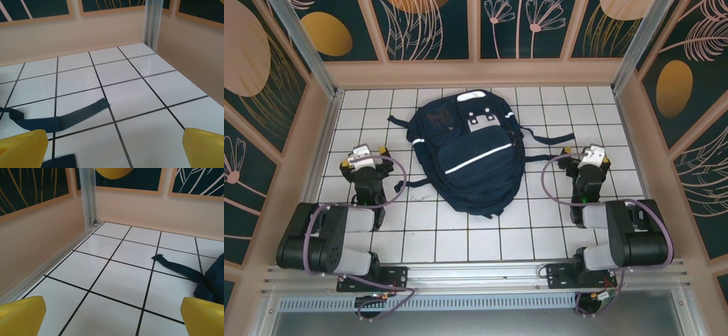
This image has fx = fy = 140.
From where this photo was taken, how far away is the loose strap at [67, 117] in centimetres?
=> 24.6 centimeters.
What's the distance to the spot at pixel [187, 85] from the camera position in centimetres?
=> 29.6 centimeters.
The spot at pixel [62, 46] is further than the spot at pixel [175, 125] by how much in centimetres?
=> 23.2 centimeters.
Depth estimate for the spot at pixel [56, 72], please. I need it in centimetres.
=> 37.0 centimeters.
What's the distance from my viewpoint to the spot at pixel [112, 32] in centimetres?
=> 47.5 centimeters.
